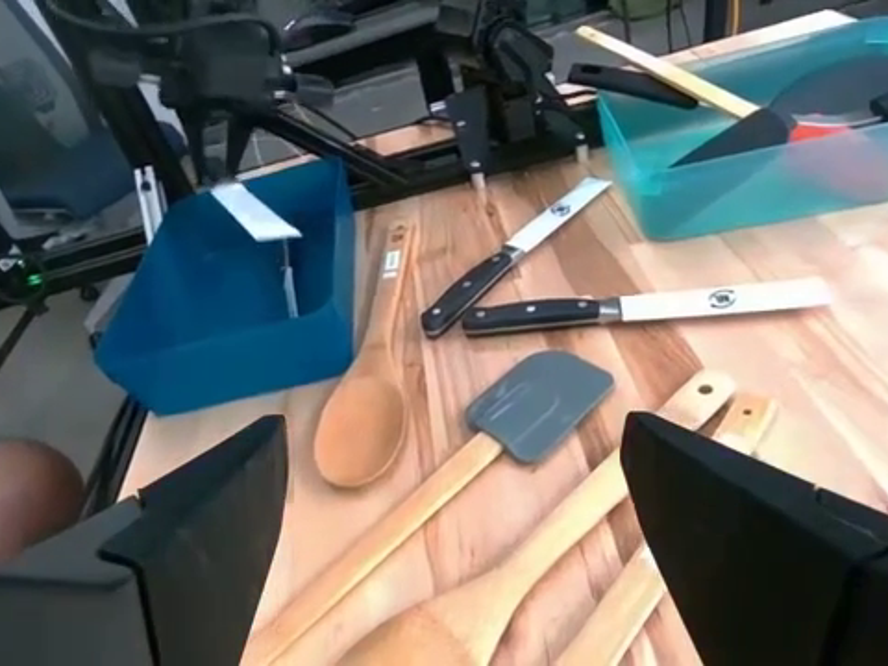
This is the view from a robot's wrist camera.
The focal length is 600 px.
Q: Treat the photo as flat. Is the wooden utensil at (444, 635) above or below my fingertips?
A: below
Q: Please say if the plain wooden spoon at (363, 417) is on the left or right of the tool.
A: left
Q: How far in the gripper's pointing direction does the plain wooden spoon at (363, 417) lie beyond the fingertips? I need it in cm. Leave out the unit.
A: 26.9
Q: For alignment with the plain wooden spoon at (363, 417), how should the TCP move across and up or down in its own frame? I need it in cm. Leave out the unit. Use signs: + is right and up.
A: -4.4, -14.4
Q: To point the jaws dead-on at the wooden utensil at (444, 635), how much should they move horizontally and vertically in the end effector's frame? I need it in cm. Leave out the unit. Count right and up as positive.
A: 0.5, -18.0
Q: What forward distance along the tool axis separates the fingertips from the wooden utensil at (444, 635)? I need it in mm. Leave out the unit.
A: 120
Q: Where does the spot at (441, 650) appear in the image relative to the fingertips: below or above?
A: below
